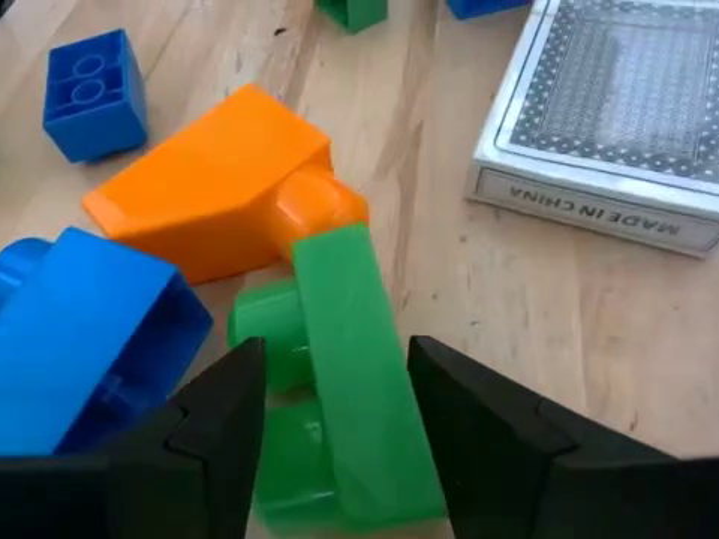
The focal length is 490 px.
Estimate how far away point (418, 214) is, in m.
0.143
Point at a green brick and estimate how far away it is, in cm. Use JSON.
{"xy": [340, 381], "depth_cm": 8.9}
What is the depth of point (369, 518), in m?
0.078
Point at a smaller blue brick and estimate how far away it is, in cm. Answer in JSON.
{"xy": [92, 92], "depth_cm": 17.1}
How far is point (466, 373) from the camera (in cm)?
8.3
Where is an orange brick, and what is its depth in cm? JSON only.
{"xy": [219, 178], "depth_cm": 12.7}
